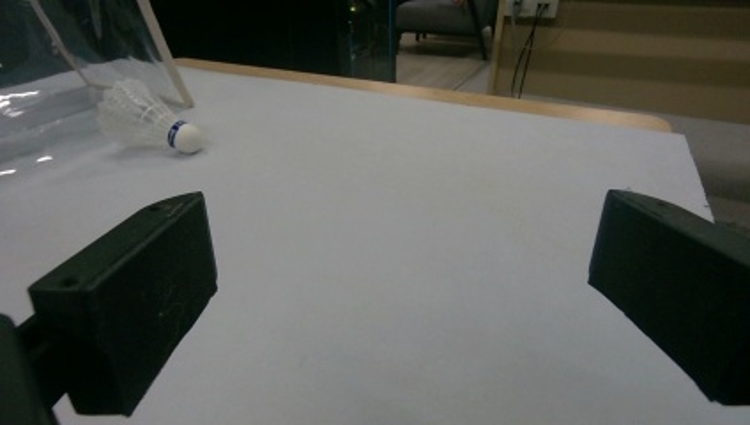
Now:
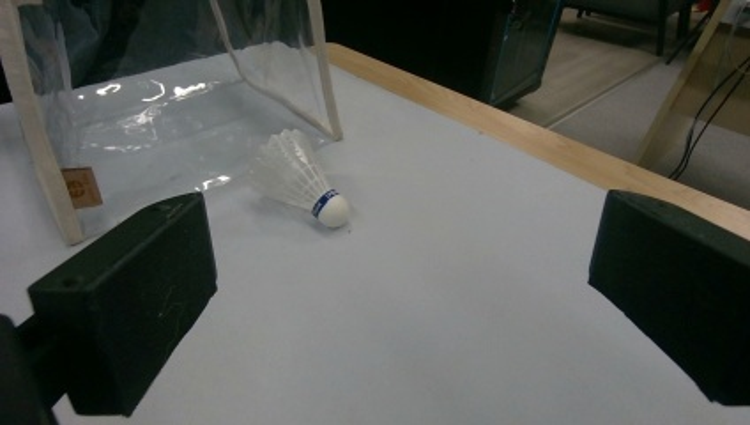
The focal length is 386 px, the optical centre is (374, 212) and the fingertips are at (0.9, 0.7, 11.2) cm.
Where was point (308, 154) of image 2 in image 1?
[155, 97]
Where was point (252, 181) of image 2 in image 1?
[108, 140]
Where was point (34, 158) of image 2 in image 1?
out of view
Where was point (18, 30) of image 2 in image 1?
out of view
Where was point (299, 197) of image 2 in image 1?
[155, 134]
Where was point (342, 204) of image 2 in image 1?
[194, 130]
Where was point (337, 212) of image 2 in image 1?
[191, 135]
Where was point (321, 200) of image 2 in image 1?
[172, 128]
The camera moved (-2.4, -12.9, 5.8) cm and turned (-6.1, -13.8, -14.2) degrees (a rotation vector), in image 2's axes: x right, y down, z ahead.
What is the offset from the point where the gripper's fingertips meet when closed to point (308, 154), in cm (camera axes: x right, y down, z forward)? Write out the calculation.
Match in image 1: (155, 97)
Lens distortion: small
With the camera's turn undone = (155, 97) rotated by (6.1, 13.8, 14.2) degrees = (295, 26)
Parallax in y = 26 - 154 = -128 px
Pixels from centre = 26 - 212 = -186 px
Depth = (focal length * move down - pixels from centre * move ahead) / parallax = (386 * (-12.9) - (-186) * 5.8) / (-128) = (-4979.4 - (-1078.8)) / (-128) = -3900.6 / (-128) = 30.5 cm
Right of the camera = (x - centre x) * depth / focal length = (308 - 374) * 30.5 / 386 = -5.2 cm
Down from the camera = (y - centre y) * depth / focal length = (154 - 212) * 30.5 / 386 = -4.6 cm
From the fingertips = (right, down, depth) - fingertips = (-5.2, -4.6, 30.5) - (0.9, 0.7, 11.2) = (-6.1, -5.3, 19.3) cm
Between the fingers? no
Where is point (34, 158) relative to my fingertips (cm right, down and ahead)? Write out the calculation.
Match in image 1: out of view, so can't triangulate
Depth by eye: about 24.6 cm
Right of the camera: about -21.9 cm
Down from the camera: about -3.5 cm
From the fingertips = (right, down, depth) - fingertips = (-21.9, -3.5, 24.6) - (0.9, 0.7, 11.2) = (-22.8, -4.2, 13.4) cm
Between the fingers? no
